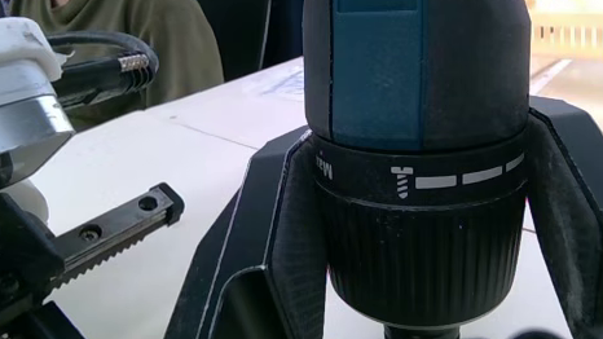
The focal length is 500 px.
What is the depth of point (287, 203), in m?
0.071
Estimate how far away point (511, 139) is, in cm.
7.7
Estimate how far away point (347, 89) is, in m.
0.073
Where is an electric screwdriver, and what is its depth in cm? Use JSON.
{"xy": [416, 21], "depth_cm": 6.9}
